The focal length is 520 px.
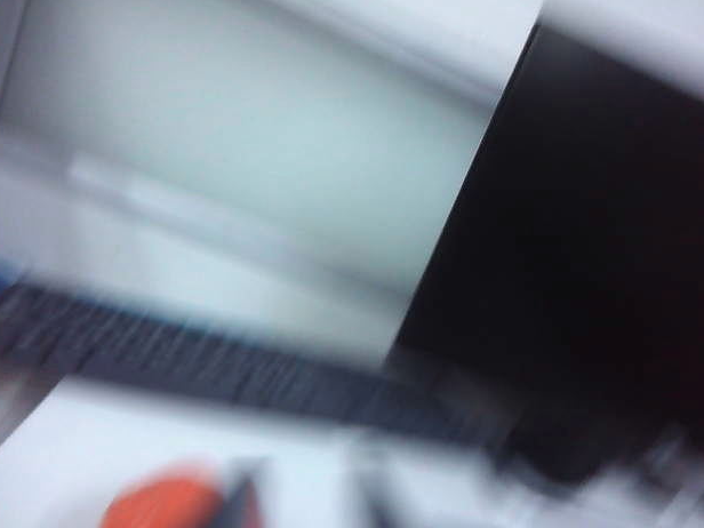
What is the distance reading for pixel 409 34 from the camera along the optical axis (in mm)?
588

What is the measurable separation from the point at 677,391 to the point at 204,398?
411mm

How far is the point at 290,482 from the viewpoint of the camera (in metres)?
0.355

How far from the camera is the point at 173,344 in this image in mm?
433

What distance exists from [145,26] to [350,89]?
0.733 feet

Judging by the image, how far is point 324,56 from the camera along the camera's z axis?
574 millimetres

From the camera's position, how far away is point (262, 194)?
1.985 feet

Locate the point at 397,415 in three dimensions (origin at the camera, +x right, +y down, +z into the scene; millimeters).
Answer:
(39, 132, 453)

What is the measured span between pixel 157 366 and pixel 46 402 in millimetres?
75

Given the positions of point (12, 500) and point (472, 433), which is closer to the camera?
point (12, 500)

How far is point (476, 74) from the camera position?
0.604 m

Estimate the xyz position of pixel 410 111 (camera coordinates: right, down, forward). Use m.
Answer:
(0.068, -0.175, 0.595)

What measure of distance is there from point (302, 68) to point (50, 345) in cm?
37.5

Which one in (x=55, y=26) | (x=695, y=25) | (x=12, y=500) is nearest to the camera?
(x=12, y=500)

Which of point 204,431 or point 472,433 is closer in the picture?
point 204,431

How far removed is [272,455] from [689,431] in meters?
0.384

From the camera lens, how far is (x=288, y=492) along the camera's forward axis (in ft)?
1.135

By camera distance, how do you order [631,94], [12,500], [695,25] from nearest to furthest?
[12,500], [631,94], [695,25]

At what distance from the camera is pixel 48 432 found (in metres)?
0.321

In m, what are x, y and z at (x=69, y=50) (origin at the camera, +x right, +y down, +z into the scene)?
(-0.297, -0.224, 0.552)

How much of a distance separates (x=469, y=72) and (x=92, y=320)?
1.551 ft

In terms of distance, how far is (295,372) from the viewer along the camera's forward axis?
1.519 feet
